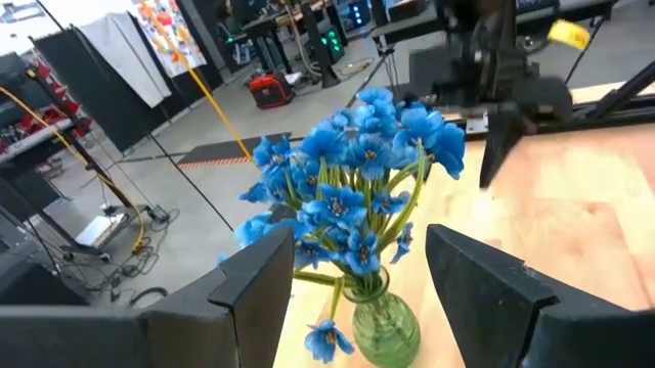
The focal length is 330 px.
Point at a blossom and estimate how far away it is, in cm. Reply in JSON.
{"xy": [325, 336], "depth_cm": 19.0}
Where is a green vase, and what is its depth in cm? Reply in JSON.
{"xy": [385, 323], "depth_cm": 34.3}
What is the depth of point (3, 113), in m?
2.096
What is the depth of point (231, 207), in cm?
274.7
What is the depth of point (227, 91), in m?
5.825
